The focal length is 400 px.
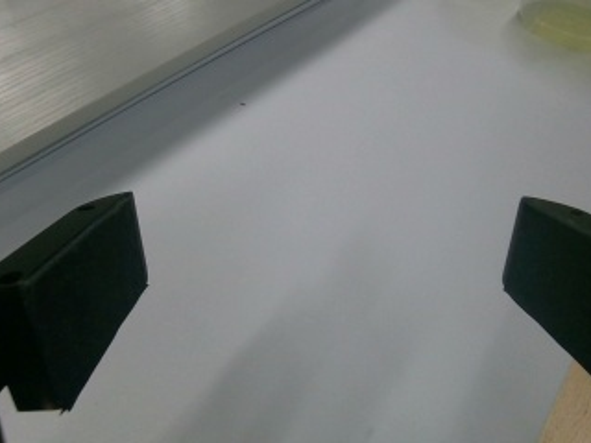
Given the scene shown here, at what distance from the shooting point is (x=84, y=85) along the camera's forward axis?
21.1 centimetres

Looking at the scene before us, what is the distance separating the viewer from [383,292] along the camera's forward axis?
16.5 centimetres

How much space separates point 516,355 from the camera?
152 mm

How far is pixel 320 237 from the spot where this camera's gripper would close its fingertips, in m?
0.069

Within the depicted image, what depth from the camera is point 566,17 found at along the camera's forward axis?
0.303 metres

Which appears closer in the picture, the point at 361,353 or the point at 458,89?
the point at 361,353

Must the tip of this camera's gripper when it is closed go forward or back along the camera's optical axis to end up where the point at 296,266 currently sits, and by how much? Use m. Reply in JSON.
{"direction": "forward", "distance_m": 0.059}

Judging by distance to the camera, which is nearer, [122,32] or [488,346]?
[488,346]

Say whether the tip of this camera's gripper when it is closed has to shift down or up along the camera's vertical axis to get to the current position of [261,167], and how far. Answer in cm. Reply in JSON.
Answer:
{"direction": "up", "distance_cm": 2.9}

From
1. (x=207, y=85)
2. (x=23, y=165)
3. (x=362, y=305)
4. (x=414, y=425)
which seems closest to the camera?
(x=414, y=425)

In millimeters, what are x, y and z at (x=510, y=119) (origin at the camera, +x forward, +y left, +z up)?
(234, -127, 60)

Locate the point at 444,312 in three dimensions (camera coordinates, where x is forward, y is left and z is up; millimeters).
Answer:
(161, -60, -37)

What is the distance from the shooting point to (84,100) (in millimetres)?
203

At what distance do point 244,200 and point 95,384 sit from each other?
0.315ft

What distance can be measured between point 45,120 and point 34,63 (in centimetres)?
5.2

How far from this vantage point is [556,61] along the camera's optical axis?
0.889 feet

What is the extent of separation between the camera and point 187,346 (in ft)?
0.488

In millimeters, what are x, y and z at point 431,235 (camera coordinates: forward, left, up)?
(183, -62, -6)

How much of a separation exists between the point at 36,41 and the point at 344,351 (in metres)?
0.243

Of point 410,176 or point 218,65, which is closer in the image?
point 410,176

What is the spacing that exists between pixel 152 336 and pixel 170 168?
0.085 metres

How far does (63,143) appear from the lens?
204 mm

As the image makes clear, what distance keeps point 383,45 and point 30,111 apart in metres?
0.216

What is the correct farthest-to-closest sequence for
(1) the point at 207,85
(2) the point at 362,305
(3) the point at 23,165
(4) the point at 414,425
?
(1) the point at 207,85 > (3) the point at 23,165 > (2) the point at 362,305 > (4) the point at 414,425

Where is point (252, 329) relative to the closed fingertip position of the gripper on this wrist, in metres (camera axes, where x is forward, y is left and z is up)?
(0.042, 0.027, -0.039)

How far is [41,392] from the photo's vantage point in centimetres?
6.9

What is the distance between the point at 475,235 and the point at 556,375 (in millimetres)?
64
